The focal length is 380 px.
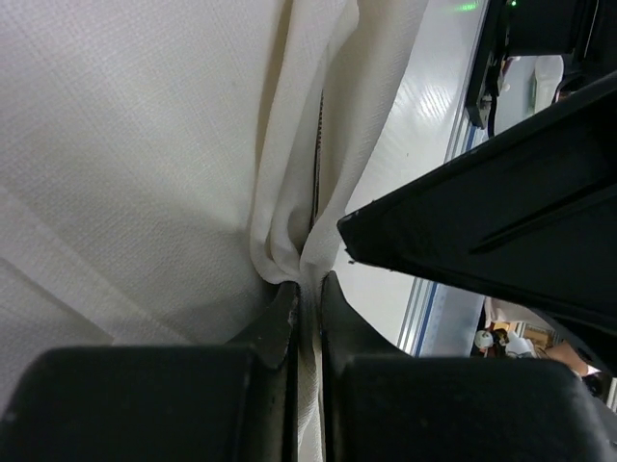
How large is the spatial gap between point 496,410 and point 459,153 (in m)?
0.361

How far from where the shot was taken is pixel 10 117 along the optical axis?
0.216 feet

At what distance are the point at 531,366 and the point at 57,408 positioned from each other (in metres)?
0.042

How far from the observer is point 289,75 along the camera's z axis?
0.406 feet

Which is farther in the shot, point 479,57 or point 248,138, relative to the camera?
point 479,57

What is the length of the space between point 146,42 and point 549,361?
9.4 centimetres

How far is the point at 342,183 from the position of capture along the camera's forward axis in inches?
5.62

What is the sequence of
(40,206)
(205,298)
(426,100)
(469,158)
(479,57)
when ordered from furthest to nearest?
1. (479,57)
2. (426,100)
3. (205,298)
4. (469,158)
5. (40,206)

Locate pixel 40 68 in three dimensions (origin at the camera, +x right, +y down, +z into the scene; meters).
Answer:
(-0.050, -0.030, 0.068)

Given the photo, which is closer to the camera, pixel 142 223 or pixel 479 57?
pixel 142 223

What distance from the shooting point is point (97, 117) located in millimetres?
79

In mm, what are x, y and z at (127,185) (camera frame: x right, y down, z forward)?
(-43, -11, 87)

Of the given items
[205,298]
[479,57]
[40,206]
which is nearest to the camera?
[40,206]

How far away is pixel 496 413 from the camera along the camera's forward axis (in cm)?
3.1

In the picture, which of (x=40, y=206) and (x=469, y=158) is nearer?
(x=40, y=206)

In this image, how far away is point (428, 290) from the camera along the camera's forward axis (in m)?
0.372

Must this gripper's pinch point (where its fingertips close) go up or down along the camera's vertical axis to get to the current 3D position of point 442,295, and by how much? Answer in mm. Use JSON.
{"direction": "down", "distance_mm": 51}

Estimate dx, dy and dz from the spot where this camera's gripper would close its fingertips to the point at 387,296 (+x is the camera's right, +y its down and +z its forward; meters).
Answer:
(0.054, 0.028, 0.123)

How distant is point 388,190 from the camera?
0.232m

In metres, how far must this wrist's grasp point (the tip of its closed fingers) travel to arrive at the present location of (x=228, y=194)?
0.051

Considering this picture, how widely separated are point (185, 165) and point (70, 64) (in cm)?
3.4

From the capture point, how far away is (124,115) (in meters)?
0.083

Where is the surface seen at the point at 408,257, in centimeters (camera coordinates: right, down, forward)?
(2.5, 0.7, 10.1)

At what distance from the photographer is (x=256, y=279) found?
0.137 metres

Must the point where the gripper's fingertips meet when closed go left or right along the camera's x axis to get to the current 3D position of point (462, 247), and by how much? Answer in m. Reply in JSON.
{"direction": "right", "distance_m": 0.040}

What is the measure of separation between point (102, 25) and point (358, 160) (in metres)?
0.092

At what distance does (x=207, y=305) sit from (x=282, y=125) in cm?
6.4
